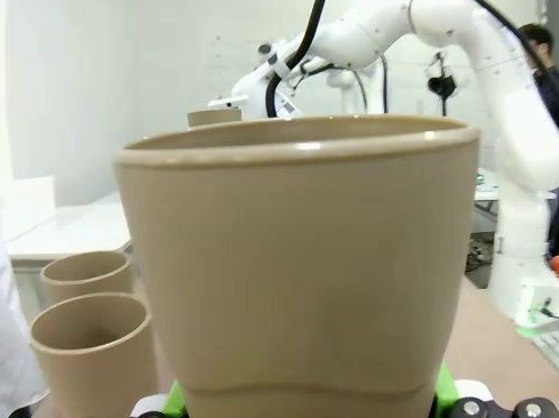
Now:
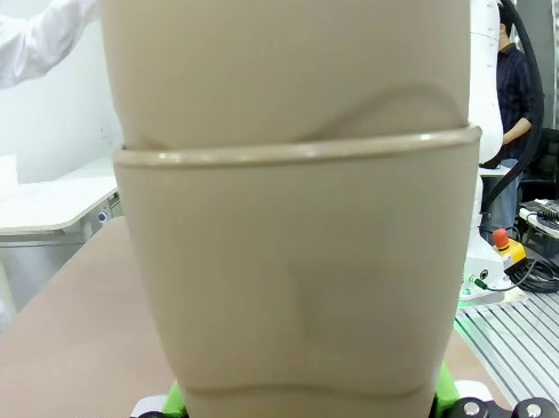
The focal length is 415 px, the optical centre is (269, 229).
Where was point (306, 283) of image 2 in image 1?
out of view
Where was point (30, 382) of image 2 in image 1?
out of view
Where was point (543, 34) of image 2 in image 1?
out of view
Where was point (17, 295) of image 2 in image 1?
hidden
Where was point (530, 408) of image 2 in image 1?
on the gripper
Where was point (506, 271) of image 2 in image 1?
out of view
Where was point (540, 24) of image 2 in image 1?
out of view
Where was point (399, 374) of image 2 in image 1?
on the gripper
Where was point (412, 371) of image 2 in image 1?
on the gripper
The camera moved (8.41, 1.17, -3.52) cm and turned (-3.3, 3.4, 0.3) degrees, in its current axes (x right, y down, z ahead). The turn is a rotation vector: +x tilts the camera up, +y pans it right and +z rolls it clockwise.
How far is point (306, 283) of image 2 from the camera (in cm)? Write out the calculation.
Match in image 1: out of view, so can't triangulate
Estimated depth ≈ 6.5 cm
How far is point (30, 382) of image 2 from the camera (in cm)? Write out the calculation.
Match in image 1: out of view, so can't triangulate
Estimated depth ≈ 38.8 cm
